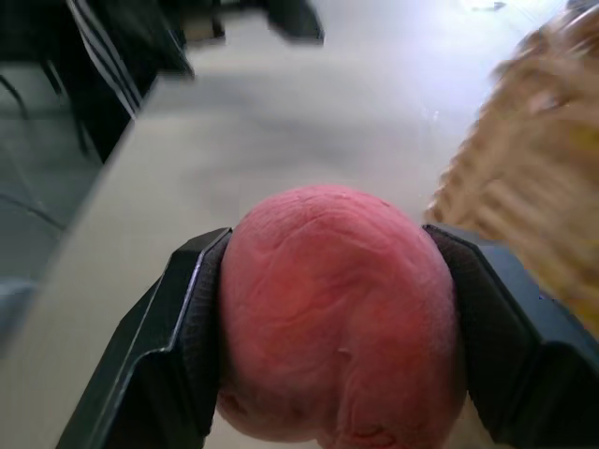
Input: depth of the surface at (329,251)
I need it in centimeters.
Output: approx. 6.7 cm
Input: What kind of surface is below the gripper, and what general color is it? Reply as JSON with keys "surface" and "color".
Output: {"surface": "smooth tabletop", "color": "pale grey or off-white"}
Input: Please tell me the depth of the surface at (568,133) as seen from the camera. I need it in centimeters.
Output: approx. 9.3 cm
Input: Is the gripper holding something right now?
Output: Yes, it has something held between its jaws.
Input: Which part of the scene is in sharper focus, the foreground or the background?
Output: The foreground is sharper, while the background is quite blurred.
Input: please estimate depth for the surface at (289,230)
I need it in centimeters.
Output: approx. 7.1 cm
